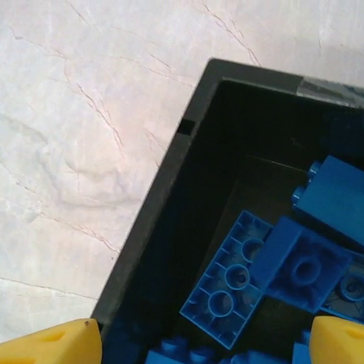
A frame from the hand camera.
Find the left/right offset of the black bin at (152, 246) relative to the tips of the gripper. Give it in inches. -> 0.8 in left or so.
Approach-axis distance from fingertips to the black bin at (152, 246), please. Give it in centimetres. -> About 5.1 cm along the axis.
